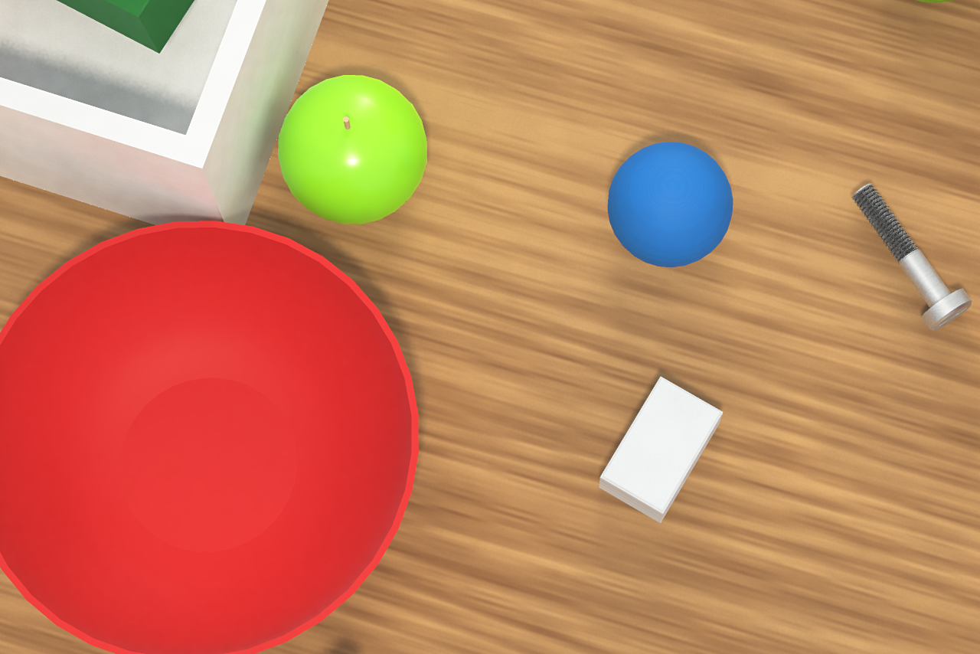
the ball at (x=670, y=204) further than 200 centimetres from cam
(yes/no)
no
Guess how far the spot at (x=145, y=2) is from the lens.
111.0 centimetres
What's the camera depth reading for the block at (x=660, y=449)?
111.9 centimetres
